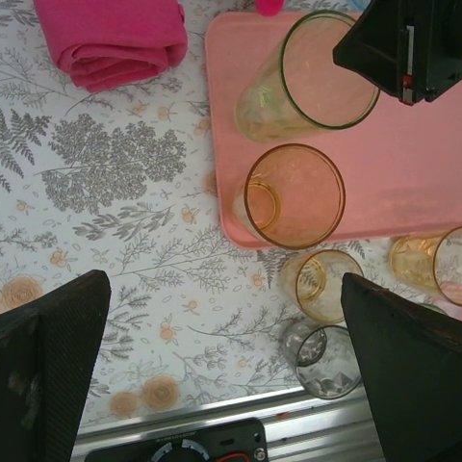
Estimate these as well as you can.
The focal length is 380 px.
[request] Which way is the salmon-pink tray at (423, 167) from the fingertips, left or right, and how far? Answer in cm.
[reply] The horizontal offset in the image from the tool tip to the salmon-pink tray at (423, 167) is 25.1 cm right.
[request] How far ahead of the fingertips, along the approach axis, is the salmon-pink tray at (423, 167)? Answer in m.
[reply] The forward offset of the salmon-pink tray at (423, 167) from the gripper's fingertips along the tool axis is 0.286 m.
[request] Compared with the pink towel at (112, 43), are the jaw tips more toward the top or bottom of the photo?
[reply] The jaw tips are closer to the bottom edge than the pink towel at (112, 43).
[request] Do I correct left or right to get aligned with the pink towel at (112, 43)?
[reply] Compared with the jaws, the pink towel at (112, 43) is off to the left.
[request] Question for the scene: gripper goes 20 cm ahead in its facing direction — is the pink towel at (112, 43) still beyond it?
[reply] yes
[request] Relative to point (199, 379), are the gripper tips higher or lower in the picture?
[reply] In the picture, the gripper tips appear higher than point (199, 379).
